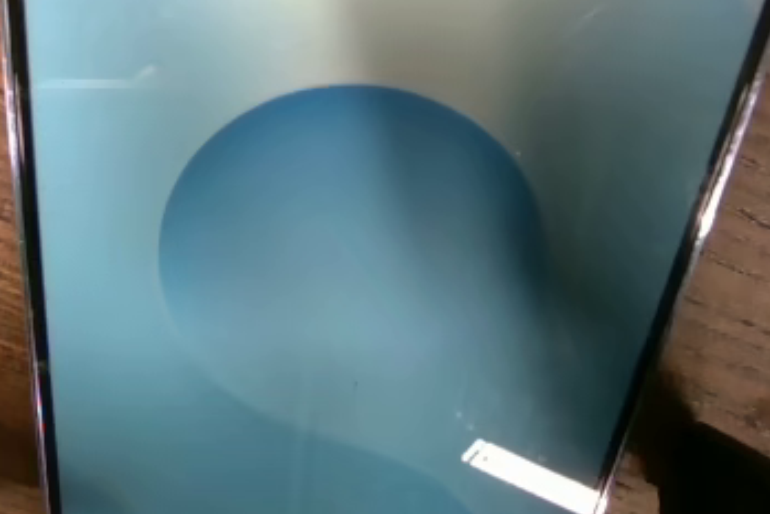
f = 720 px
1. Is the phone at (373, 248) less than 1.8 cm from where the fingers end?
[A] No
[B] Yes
A
